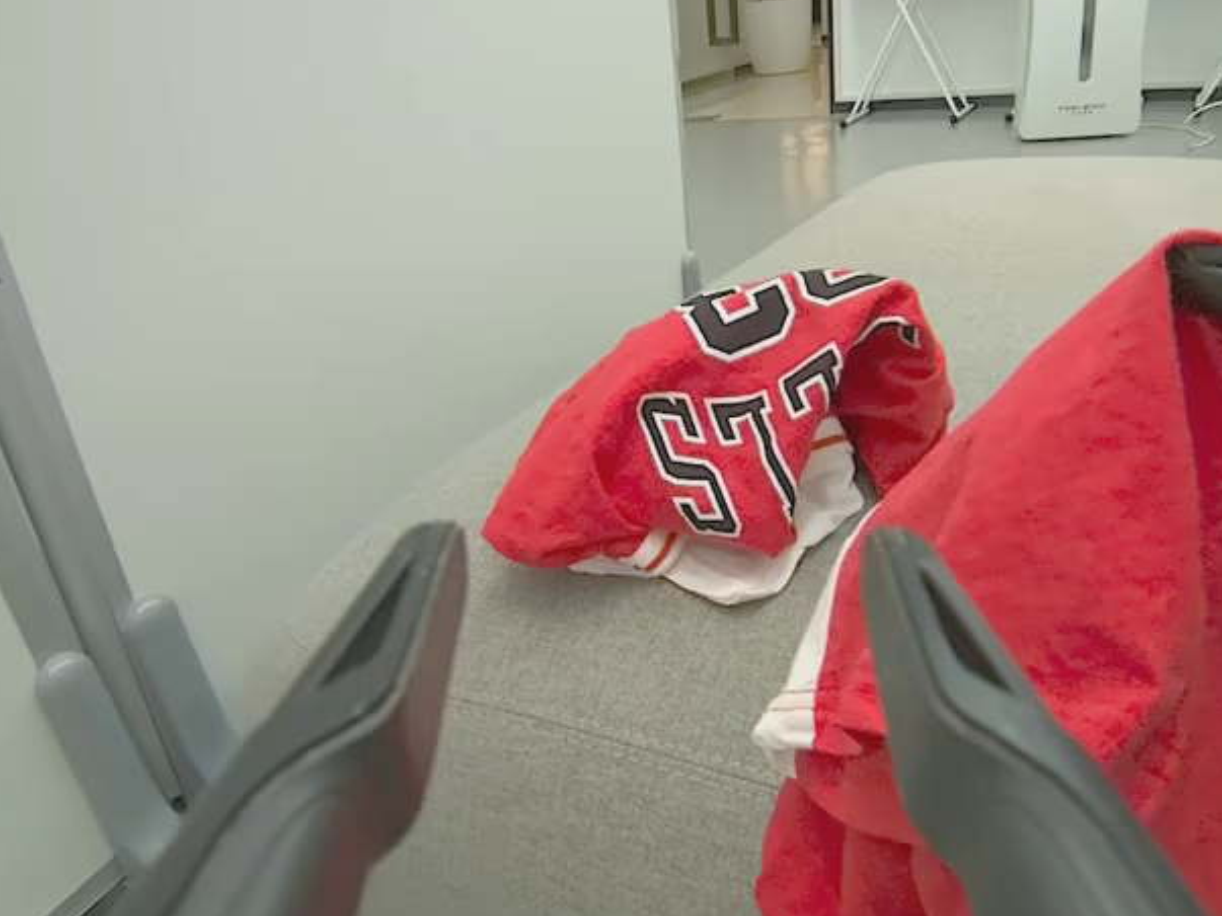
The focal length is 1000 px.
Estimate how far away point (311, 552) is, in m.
0.827
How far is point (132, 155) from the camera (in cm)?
63.9
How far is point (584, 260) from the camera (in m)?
1.157
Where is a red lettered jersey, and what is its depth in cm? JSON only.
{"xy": [681, 481], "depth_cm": 39.5}
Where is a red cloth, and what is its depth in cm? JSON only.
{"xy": [1168, 507], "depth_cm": 17.5}
